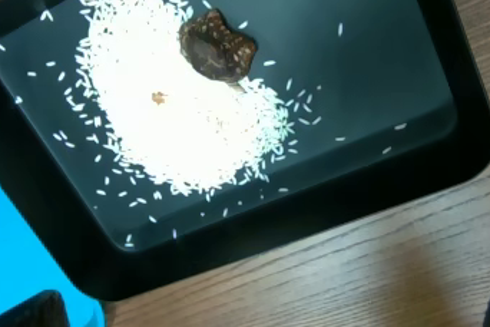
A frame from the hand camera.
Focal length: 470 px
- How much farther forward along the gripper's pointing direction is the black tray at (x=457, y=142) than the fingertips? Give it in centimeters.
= 17.5
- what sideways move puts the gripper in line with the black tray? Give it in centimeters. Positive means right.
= +10.6
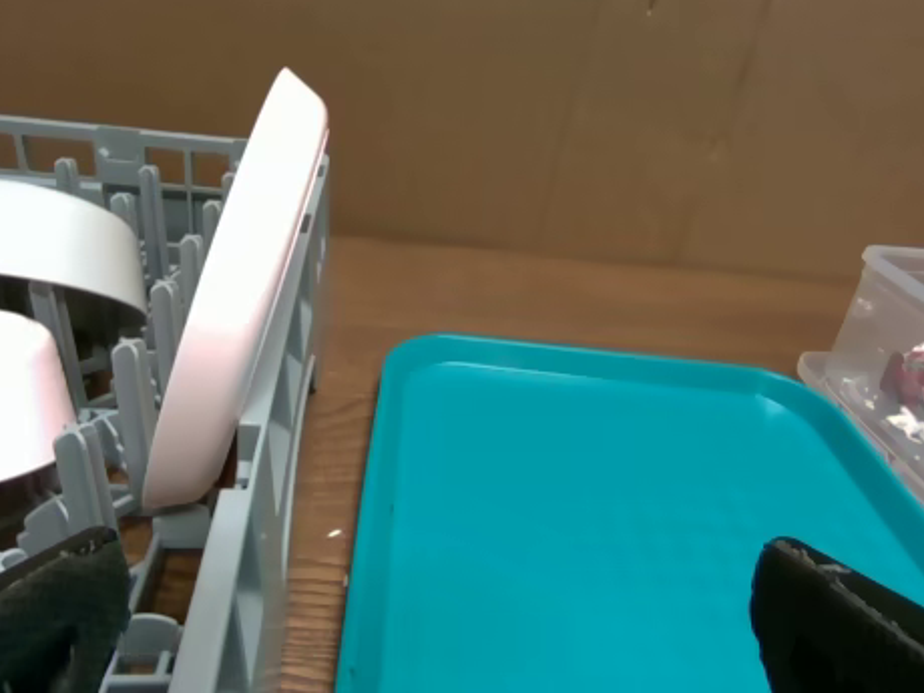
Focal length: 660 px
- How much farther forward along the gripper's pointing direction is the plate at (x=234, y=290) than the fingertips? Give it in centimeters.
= 10.8
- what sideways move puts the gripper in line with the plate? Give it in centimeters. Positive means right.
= -6.1
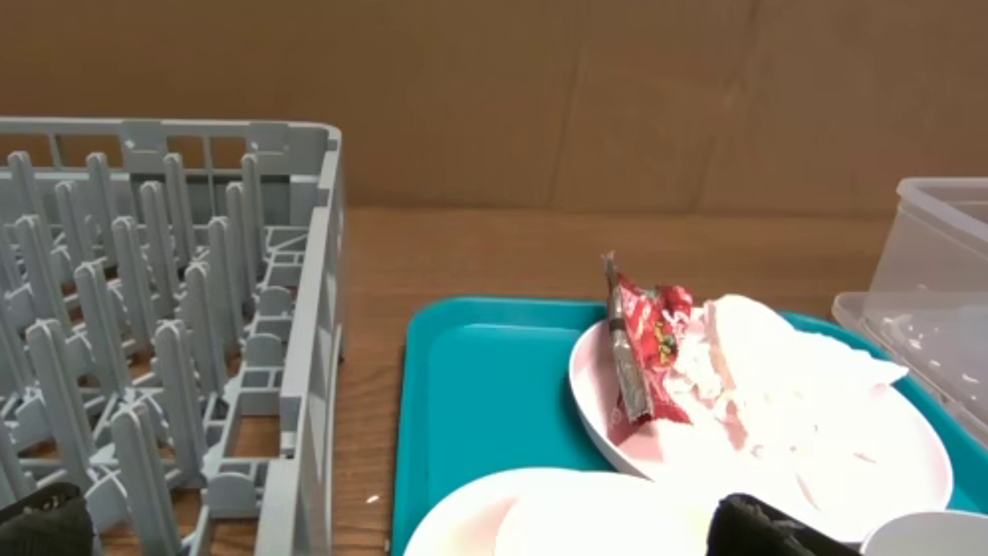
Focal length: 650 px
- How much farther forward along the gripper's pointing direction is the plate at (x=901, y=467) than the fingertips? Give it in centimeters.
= 18.1
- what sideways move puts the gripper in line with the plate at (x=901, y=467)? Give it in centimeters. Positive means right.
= +25.3
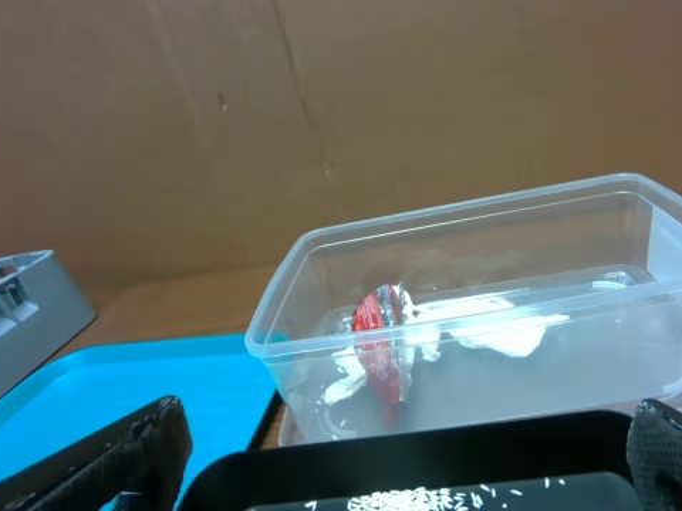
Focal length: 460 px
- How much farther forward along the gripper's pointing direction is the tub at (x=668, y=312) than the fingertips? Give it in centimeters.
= 15.4
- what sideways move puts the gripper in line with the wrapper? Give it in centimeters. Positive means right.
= -1.4
